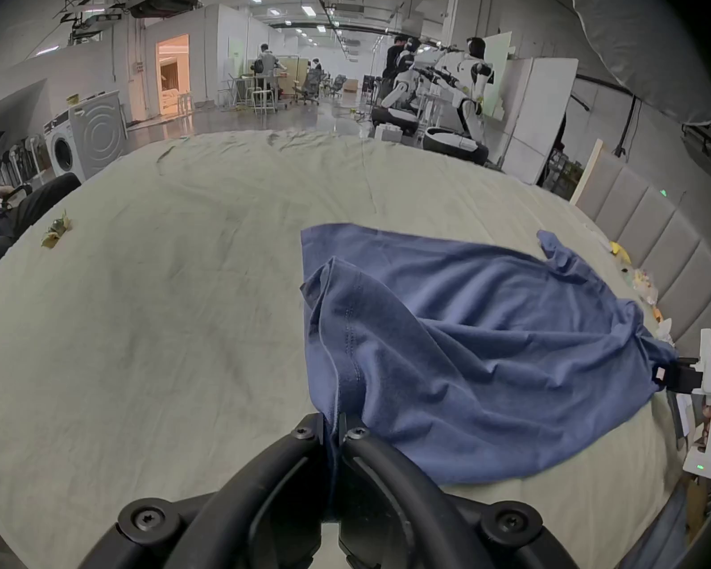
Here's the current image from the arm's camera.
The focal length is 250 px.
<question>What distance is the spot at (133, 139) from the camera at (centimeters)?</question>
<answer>296.9</answer>
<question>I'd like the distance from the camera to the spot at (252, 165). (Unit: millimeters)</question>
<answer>492</answer>
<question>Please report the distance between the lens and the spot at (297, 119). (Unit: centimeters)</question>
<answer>360.2</answer>
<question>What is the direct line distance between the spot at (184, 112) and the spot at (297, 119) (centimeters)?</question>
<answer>324.6</answer>
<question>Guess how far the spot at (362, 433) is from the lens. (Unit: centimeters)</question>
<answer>8.2</answer>
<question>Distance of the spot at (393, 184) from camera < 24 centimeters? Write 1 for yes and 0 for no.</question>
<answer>0</answer>
